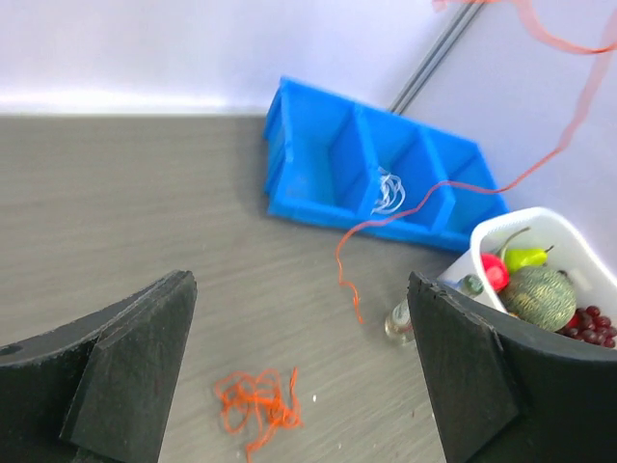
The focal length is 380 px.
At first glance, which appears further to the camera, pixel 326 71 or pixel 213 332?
pixel 326 71

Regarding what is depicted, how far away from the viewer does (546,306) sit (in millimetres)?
605

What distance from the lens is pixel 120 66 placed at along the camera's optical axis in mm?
574

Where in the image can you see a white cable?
(388, 191)

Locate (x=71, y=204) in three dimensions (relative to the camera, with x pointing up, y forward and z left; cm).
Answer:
(3.9, 48.9, 31.0)

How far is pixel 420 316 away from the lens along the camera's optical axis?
133mm

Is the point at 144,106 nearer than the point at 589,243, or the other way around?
the point at 144,106

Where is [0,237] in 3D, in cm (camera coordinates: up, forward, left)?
(-0.5, 43.3, 35.7)

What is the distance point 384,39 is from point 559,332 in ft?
2.122

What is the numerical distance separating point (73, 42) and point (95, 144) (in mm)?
137

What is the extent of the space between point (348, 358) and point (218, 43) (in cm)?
53.4

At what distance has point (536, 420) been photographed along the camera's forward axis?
0.068 metres

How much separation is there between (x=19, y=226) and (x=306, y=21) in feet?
1.771

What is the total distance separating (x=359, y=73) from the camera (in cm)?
83.1

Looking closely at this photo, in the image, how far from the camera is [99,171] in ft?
1.747

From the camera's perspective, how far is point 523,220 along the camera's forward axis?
65.0 cm

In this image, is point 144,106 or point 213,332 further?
point 144,106

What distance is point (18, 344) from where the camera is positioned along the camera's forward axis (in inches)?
3.04
